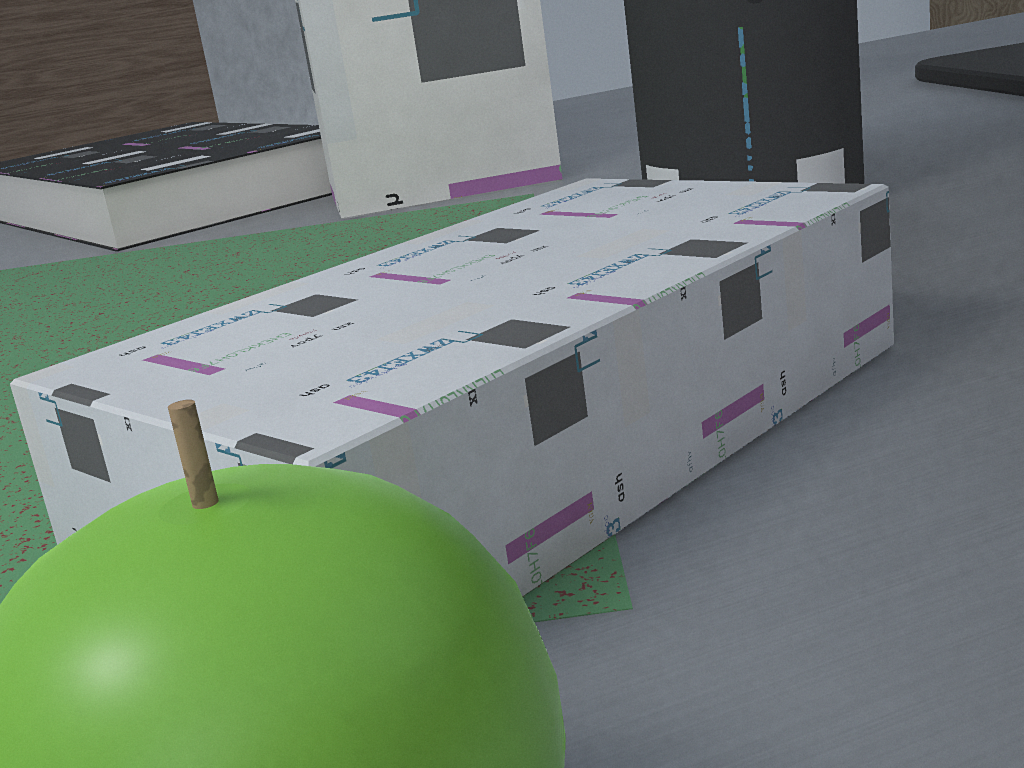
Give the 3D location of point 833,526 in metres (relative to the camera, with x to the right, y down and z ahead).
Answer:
(0.057, 0.025, 0.212)

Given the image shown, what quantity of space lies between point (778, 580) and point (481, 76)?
392mm

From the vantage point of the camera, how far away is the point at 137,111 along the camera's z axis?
2156 mm

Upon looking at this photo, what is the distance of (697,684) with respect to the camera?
6.83 inches

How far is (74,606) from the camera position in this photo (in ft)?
0.345

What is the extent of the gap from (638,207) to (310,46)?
0.282 m

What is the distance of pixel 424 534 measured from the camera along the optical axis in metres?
0.115

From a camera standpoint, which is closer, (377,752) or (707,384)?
(377,752)

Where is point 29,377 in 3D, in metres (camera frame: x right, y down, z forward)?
(-0.090, -0.001, 0.226)

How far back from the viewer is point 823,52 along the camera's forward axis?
0.407 meters

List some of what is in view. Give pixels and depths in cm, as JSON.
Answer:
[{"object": "box", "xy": [502, 361], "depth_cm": 19.5}]

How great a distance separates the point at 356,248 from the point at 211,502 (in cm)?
38.1

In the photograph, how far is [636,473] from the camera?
8.71 inches

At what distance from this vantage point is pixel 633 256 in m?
0.248

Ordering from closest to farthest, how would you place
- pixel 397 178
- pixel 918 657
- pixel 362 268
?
pixel 918 657 < pixel 362 268 < pixel 397 178

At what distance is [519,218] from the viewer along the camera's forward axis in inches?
11.82

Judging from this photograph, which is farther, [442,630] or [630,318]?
[630,318]

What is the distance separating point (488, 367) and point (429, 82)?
37.4 cm
